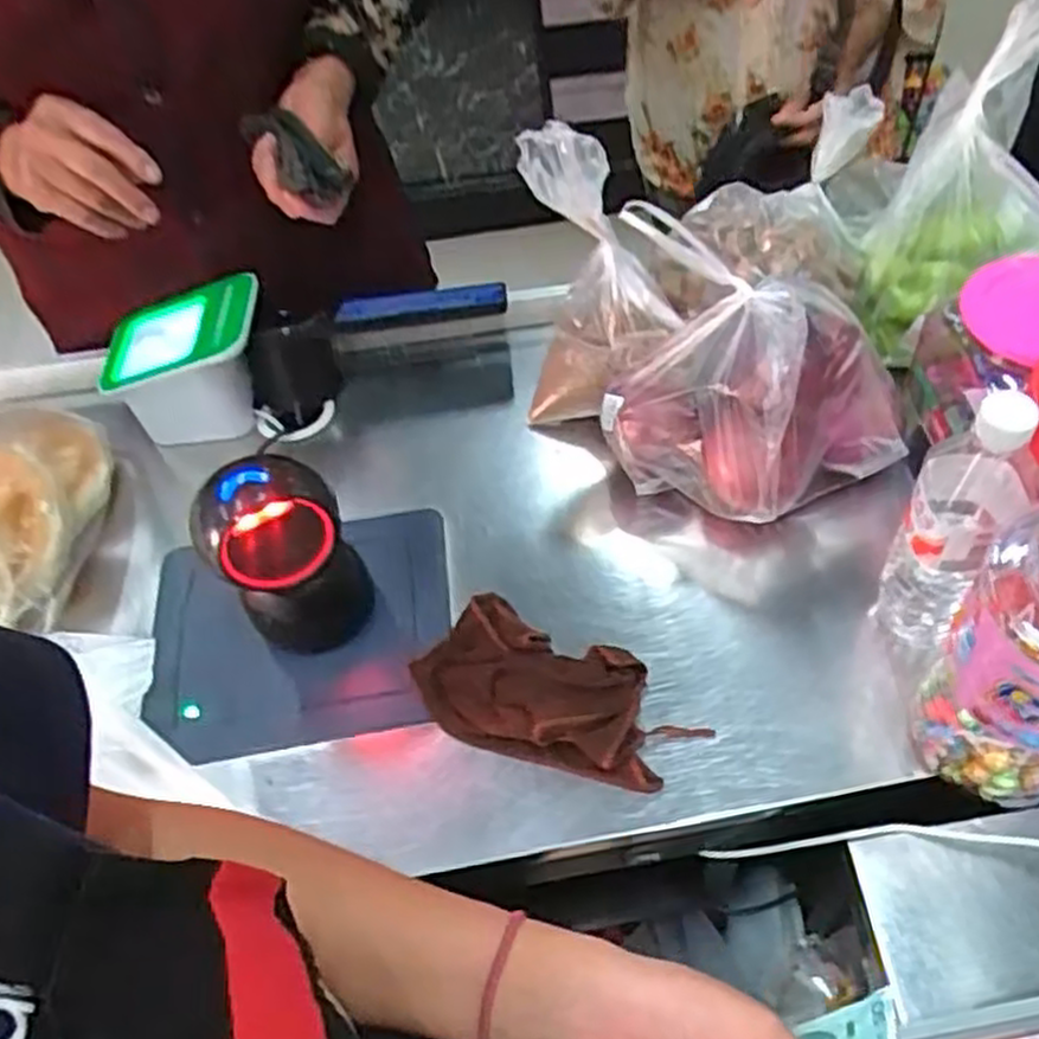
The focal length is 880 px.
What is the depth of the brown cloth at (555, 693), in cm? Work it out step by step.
Endpoints: (455, 624), (714, 735)
True span: about 20.5 cm
Apparent span = sqrt((714 - 455)^2 + (735 - 624)^2) = 282 px
Distance from the camera = focal length * true span / apparent span = 880 * 20.5 / 282 = 64.0 cm
